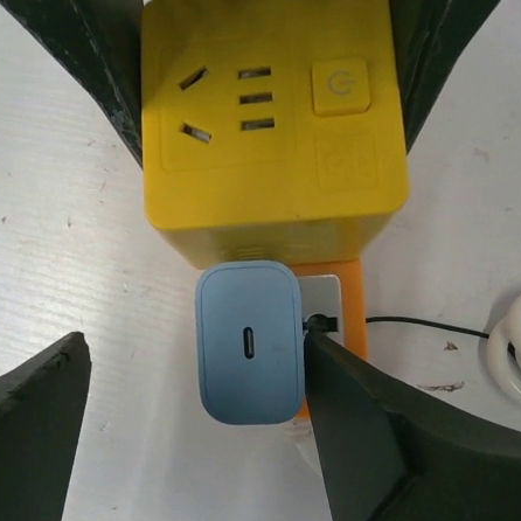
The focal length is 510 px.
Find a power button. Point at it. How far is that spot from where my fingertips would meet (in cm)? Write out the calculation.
Where the fingertips would meet: at (196, 345), depth ≈ 14.9 cm
Power button: at (339, 76), depth ≈ 11.1 cm
Forward = object depth - fingertip depth = 11.1 - 14.9 = -3.8 cm
Right of the fingertips ≈ 3.2 cm
Down from the fingertips ≈ -6.4 cm
Straight-line distance = √(forward² + right² + down²) = √((-3.8)² + 3.2² + (-6.4)²) = 8.1 cm
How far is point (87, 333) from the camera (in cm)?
20.7
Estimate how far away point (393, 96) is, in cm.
11.1
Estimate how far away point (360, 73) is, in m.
0.111
